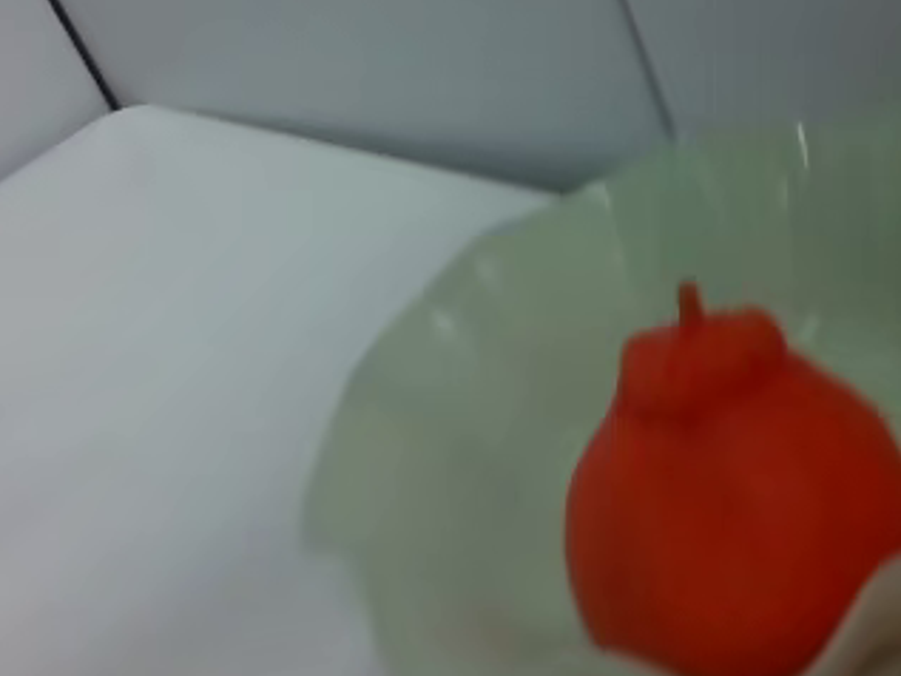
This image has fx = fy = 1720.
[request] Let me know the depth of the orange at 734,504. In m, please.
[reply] 0.382 meters
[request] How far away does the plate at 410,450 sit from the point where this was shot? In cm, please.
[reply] 46.6 centimeters
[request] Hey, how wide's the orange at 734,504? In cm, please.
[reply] 8.3 centimeters
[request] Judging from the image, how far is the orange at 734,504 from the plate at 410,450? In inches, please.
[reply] 4.6 inches
